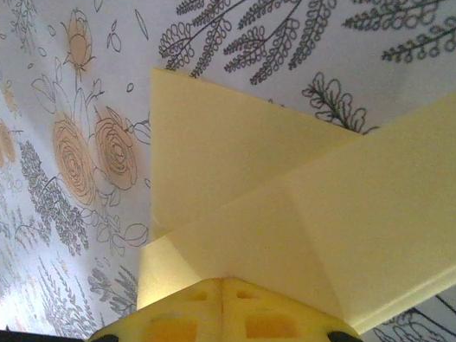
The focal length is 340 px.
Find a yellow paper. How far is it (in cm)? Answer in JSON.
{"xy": [380, 222], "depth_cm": 5.8}
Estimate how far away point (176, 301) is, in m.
0.076
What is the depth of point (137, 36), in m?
0.090
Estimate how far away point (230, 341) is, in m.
0.060
